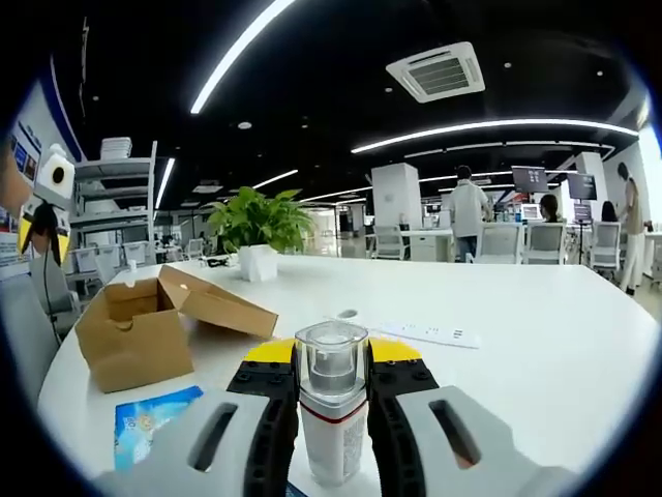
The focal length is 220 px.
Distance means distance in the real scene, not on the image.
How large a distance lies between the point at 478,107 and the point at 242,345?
3796mm

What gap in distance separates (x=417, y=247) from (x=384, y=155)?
9.608 ft

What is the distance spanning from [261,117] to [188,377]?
340.4 cm

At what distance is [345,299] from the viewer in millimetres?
500

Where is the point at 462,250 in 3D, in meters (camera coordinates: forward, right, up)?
(2.255, 1.551, -0.064)

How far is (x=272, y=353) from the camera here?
0.09m

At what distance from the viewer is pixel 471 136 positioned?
11.613 ft

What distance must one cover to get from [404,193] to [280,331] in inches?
213.05

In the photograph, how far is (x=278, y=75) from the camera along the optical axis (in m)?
1.86

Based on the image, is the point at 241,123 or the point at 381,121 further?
the point at 381,121

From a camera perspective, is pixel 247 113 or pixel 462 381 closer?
pixel 462 381

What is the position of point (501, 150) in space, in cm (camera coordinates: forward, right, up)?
(378.9, 416.6, 231.4)

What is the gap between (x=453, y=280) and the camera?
0.55m

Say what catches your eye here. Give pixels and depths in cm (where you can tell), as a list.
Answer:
- flat white remote-like bar (429, 333): 29.1 cm
- box (134, 331)
- small white spray bottle (332, 414): 7.7 cm
- pack (153, 422)
- broad white table (538, 352)
- green potted plant (258, 230): 69.3 cm

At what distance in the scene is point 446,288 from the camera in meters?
0.49

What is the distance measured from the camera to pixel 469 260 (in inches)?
72.12

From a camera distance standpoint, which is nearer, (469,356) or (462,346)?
(469,356)

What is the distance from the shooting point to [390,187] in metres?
5.39
